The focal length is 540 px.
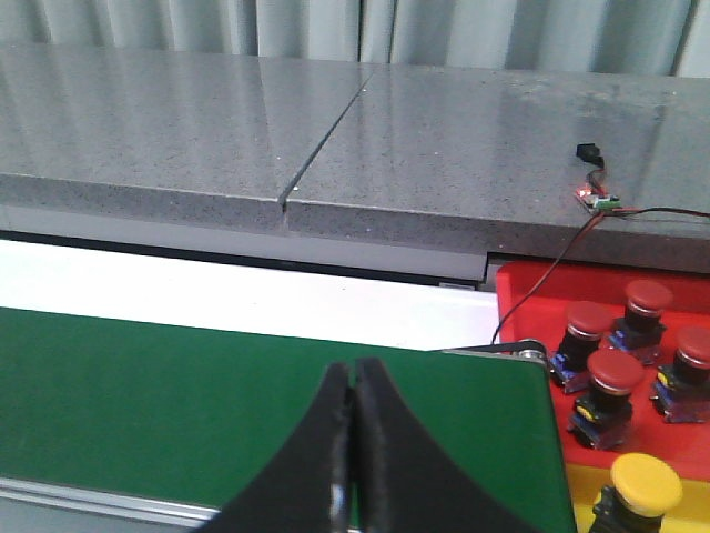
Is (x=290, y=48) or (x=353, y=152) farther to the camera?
(x=290, y=48)

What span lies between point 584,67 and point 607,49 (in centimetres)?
5.4

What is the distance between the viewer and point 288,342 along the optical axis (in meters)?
0.427

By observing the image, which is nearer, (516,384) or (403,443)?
(403,443)

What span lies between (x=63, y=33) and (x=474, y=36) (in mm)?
871

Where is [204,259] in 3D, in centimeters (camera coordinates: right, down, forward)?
(-17.8, 0.7, 66.3)

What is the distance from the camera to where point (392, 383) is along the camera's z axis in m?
0.100

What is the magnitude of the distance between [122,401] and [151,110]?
578mm

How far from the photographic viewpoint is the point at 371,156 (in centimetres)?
68.7

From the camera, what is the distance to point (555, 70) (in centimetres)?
113.8

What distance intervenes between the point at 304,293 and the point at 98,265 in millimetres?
257

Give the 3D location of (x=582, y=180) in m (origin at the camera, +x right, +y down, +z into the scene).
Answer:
(0.262, -0.083, 0.623)

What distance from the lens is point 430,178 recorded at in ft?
2.060

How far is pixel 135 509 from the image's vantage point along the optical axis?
0.320 metres

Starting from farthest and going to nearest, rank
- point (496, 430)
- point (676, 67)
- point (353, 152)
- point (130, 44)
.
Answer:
1. point (130, 44)
2. point (676, 67)
3. point (353, 152)
4. point (496, 430)

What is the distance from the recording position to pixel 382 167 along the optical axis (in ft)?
2.153

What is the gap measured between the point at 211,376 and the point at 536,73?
0.884m

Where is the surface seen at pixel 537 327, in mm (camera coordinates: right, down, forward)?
(185, 73, 546)

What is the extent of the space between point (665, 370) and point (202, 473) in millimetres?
357

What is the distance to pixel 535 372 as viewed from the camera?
0.399 metres

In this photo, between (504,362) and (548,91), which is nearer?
(504,362)

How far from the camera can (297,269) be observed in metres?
0.647

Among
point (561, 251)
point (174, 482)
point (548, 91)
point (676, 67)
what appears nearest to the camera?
point (174, 482)
